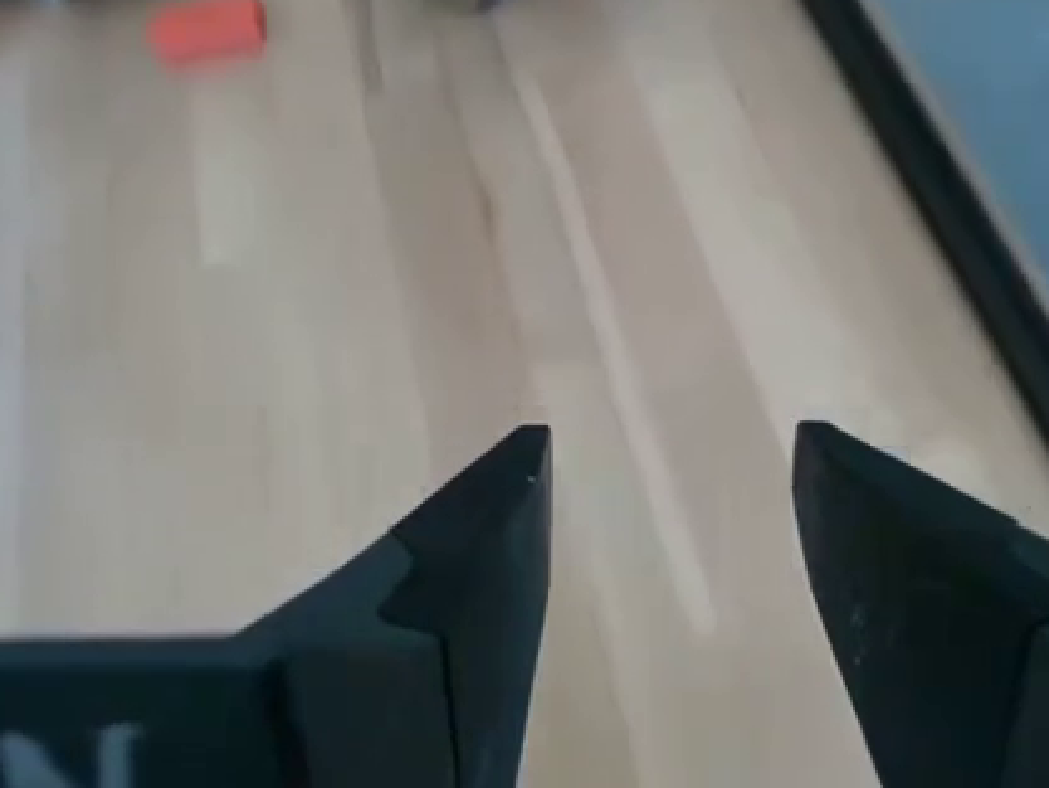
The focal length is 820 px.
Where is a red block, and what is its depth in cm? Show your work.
Pixel: (212, 28)
Edge pixels: (149, 39), (263, 19)
Span in the image = √((263 - 149)² + (39 - 19)²) = 116 px
True span ≈ 6.6 cm
Distance from the camera = focal length · true span / span in the image = 820 · 6.6 / 116 = 46.7 cm
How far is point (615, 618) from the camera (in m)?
0.32
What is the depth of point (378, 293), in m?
0.40
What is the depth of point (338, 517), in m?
0.35
